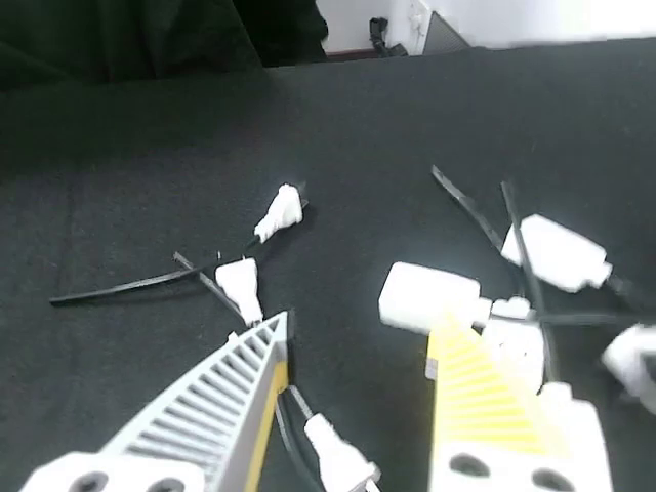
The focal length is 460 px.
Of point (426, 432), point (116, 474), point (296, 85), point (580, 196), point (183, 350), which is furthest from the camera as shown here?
point (296, 85)

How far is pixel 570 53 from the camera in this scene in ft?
1.395

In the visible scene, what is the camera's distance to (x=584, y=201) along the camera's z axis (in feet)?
1.033

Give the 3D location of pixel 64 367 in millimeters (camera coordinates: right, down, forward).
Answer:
(-128, 65, 238)

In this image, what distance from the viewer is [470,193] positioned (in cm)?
31.7

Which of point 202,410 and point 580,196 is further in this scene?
point 580,196

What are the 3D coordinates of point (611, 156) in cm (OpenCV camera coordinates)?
(21.6, -6.2, 34.3)

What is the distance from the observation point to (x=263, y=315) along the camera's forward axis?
0.257 metres

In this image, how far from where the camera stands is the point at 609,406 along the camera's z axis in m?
0.229

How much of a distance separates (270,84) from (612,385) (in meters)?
0.315

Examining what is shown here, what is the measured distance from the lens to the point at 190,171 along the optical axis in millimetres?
324

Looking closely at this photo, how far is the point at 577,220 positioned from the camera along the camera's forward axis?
0.995 ft

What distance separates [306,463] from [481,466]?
0.157 metres

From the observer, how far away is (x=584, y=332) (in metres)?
0.254

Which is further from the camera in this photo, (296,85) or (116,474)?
(296,85)

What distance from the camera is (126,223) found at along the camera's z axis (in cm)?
29.4

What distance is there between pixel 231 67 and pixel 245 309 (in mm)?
272

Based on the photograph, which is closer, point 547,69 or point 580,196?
point 580,196

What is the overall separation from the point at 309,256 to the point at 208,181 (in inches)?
3.65

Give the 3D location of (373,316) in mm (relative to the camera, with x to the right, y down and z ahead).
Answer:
(31, 42, 258)

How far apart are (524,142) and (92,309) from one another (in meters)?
0.313

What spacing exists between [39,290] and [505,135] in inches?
13.03

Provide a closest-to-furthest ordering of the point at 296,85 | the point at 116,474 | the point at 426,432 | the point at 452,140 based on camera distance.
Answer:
the point at 116,474, the point at 426,432, the point at 452,140, the point at 296,85
